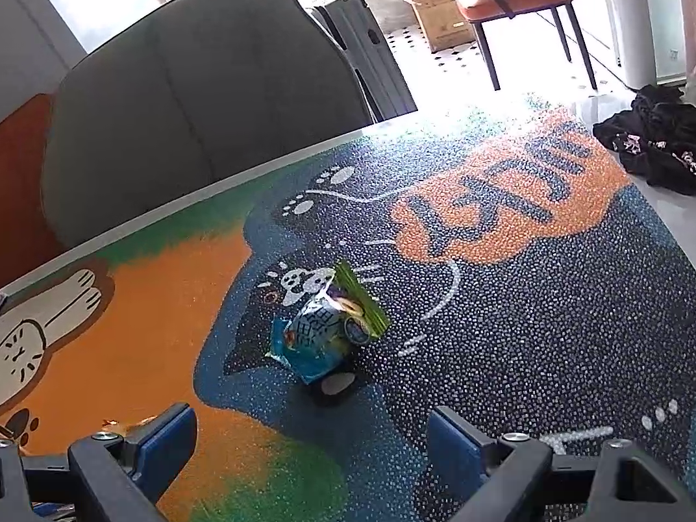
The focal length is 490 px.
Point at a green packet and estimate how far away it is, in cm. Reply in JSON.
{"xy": [342, 317], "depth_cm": 22.3}
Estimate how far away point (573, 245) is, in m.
0.215
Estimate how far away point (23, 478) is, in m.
0.071
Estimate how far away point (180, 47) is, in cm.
55.1
